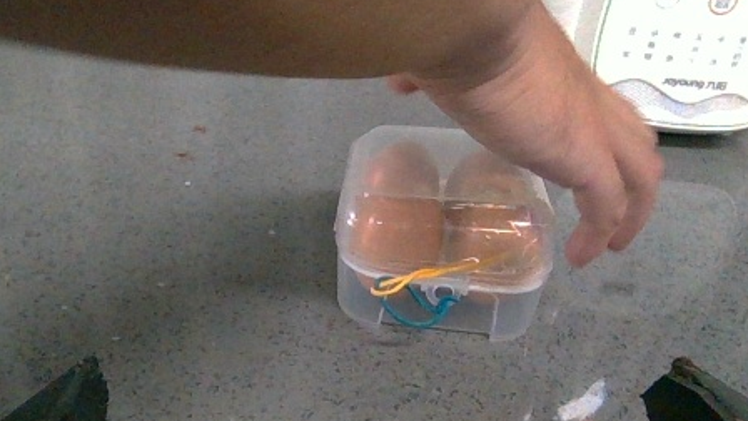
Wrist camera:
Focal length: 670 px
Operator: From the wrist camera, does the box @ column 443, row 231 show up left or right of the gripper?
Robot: right
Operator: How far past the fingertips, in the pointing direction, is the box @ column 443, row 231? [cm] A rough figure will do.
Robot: 19 centimetres
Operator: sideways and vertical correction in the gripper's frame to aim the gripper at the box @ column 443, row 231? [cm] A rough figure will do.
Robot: right 5 centimetres, then down 8 centimetres
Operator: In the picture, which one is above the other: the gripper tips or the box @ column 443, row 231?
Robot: the box @ column 443, row 231
